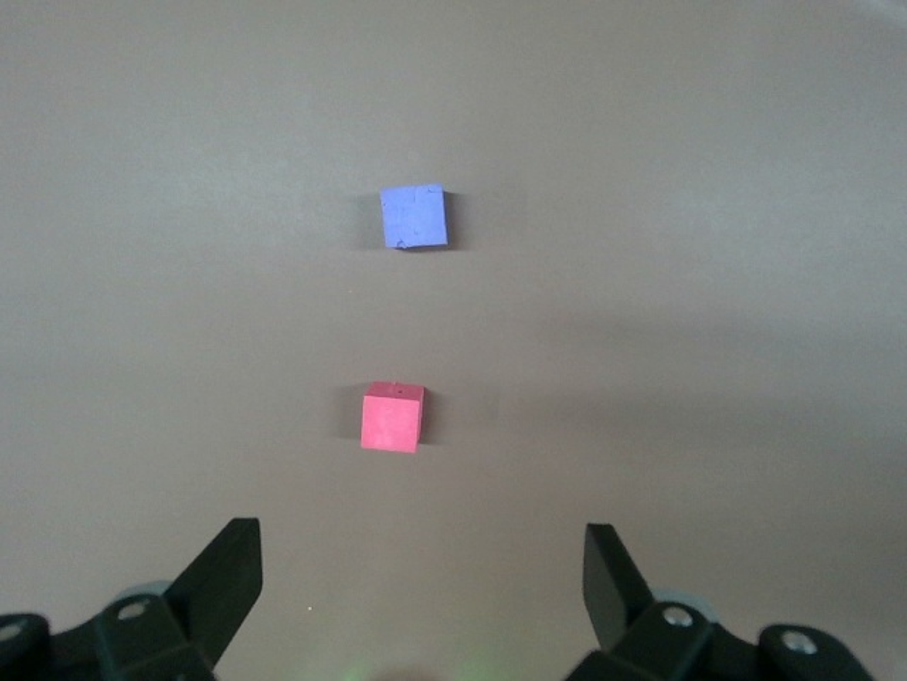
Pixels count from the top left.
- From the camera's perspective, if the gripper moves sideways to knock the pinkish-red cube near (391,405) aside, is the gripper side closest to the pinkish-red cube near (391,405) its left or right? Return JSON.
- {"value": "left"}
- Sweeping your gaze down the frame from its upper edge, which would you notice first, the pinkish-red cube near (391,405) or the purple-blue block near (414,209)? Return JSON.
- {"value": "the purple-blue block"}
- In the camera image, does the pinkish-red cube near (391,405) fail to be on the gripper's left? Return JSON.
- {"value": "no"}
